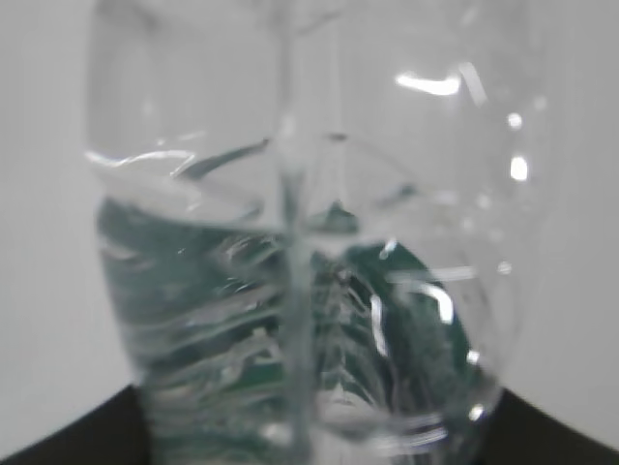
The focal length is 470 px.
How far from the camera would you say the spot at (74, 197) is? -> 31.0 cm
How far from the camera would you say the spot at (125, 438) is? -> 6.4 cm
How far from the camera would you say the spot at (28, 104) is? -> 26.8 cm
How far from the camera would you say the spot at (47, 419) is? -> 28.6 cm
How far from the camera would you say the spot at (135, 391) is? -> 7.8 cm
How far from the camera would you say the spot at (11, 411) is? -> 25.6 cm
